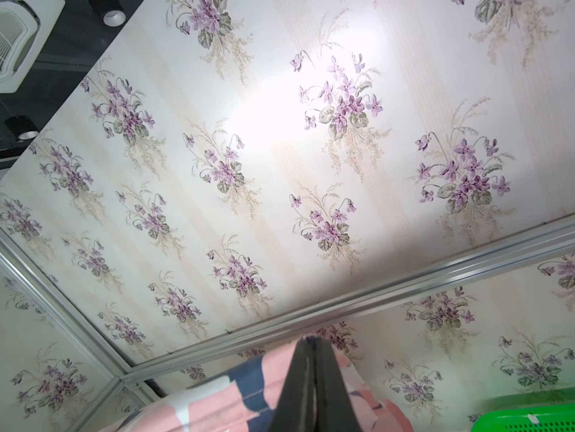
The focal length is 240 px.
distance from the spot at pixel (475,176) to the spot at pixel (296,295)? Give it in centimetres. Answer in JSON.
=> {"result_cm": 39.1}
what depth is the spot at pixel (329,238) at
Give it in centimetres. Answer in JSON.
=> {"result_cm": 46.2}
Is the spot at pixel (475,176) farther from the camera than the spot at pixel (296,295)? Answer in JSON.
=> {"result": false}
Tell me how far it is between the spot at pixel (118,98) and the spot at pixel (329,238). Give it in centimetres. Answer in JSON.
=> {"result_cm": 46.2}
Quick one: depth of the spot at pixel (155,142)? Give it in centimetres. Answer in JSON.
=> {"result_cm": 48.7}
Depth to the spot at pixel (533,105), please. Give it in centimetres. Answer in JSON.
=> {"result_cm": 30.4}
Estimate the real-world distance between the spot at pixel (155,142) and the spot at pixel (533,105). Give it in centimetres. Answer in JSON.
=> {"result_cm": 61.6}
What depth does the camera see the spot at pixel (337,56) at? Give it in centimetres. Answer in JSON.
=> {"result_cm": 35.3}
